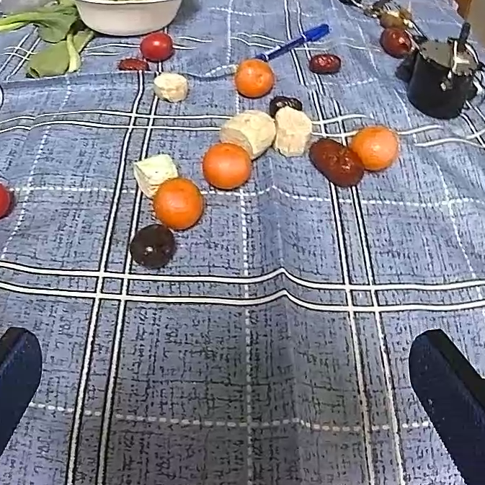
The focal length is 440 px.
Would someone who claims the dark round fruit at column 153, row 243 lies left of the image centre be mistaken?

no

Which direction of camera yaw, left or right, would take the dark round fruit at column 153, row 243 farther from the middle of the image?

right

